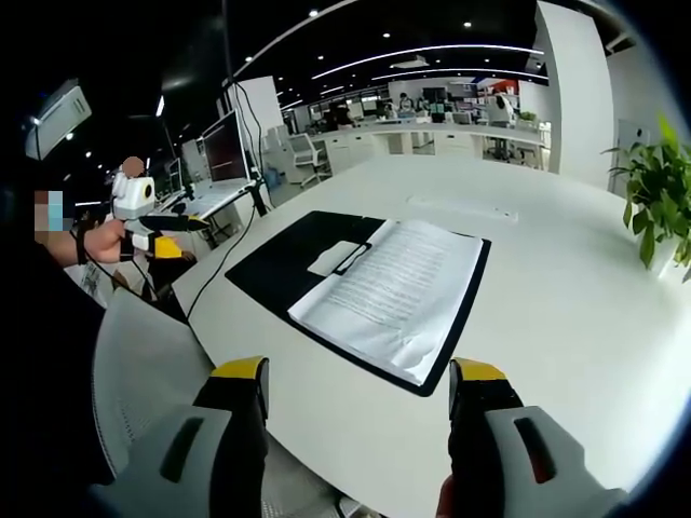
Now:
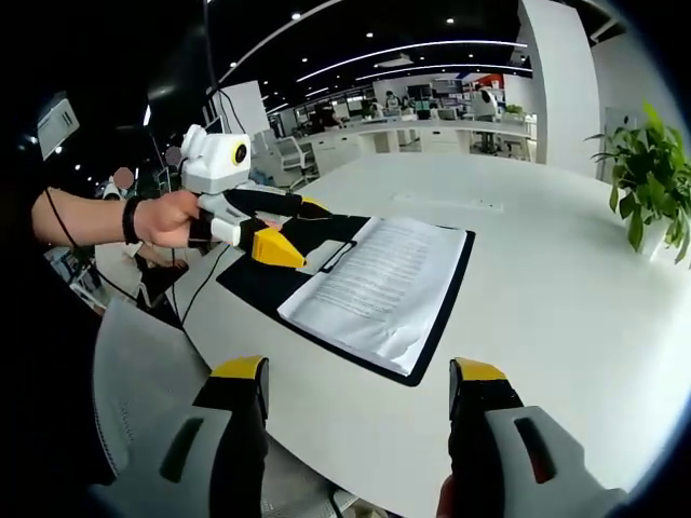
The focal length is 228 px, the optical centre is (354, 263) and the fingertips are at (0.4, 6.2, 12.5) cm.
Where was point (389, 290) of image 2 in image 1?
[404, 297]
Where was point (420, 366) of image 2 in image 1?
[433, 376]
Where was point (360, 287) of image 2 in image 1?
[374, 292]
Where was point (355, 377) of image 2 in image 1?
[366, 384]
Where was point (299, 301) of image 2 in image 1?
[311, 303]
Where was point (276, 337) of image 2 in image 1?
[286, 339]
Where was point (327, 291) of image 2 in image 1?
[340, 295]
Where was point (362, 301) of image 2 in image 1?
[376, 307]
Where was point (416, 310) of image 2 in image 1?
[432, 319]
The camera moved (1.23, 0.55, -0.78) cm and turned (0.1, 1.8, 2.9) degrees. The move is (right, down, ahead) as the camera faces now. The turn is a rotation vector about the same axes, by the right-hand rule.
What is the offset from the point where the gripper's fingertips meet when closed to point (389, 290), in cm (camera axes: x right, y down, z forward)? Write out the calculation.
In image 1: (404, 297)
Lens distortion: small
Corrected for the turn = (404, 297) rotated by (-0.1, -1.8, -2.9) degrees = (398, 295)
Disparity in x = 398 − 389 = 9 px, too small to triangulate
Depth ≈ 31.8 cm
Right of the camera = (x − centre x) × depth / focal length = (389 − 354) × 31.8 / 228 = 4.9 cm
Down from the camera = (y − centre y) × depth / focal length = (290 − 263) × 31.8 / 228 = 3.8 cm
From the fingertips = (right, down, depth) − fingertips = (4.9, 3.8, 31.8) − (0.4, 6.2, 12.5) = (4.5, -2.4, 19.3) cm
Between the fingers? no
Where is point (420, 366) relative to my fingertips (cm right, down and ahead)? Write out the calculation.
In image 1: (433, 376)
Lens distortion: too large to triangulate
Depth ≈ 22.7 cm
Right of the camera ≈ 7.3 cm
Down from the camera ≈ 11.4 cm
From the fingertips = (right, down, depth) − fingertips = (7.3, 11.4, 22.7) − (0.4, 6.2, 12.5) = (6.9, 5.2, 10.2) cm
Between the fingers? no
